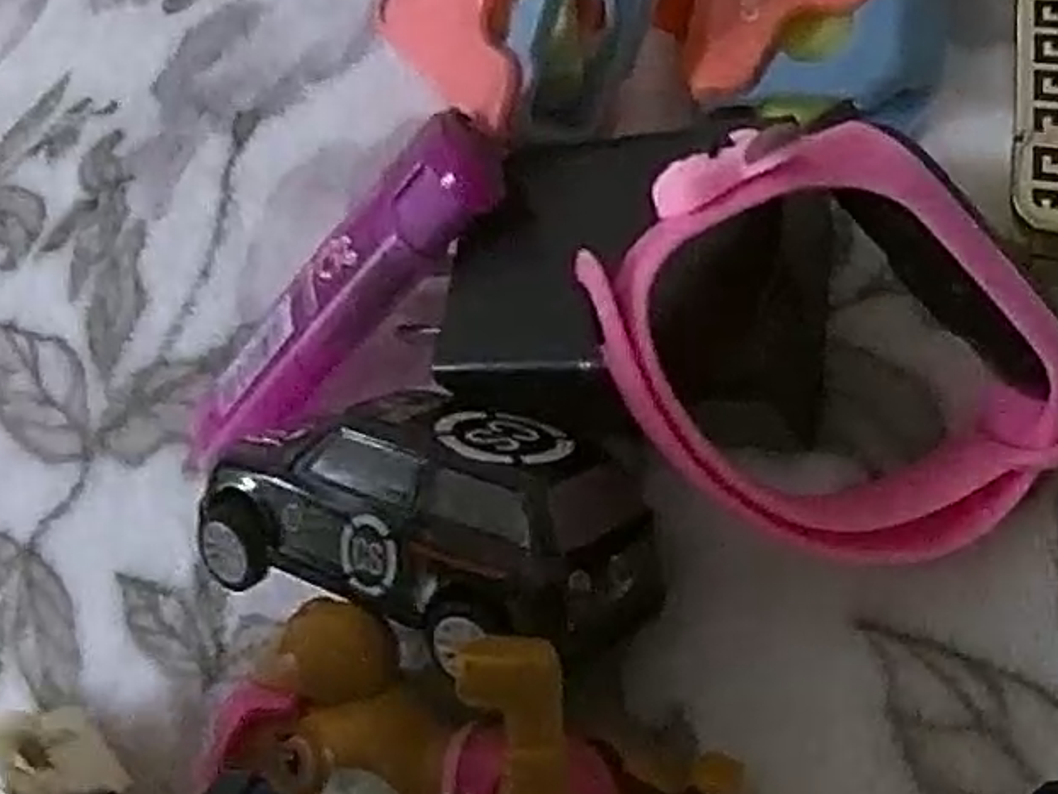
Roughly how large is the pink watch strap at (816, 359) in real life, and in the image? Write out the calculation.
True span ≈ 4.7 cm
Edges: (682, 472), (979, 223)
Apparent span = √((979 − 682)² + (472 − 223)²) = 388 px
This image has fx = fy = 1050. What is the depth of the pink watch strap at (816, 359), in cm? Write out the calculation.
Distance from the camera = focal length × true span / apparent span = 1050 × 4.7 / 388 = 12.7 cm
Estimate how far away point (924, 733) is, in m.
0.14
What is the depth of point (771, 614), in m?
0.15
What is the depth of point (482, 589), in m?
0.13
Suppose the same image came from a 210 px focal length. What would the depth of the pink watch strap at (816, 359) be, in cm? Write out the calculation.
Distance from the camera = focal length × true span / apparent span = 210 × 4.7 / 388 = 2.5 cm
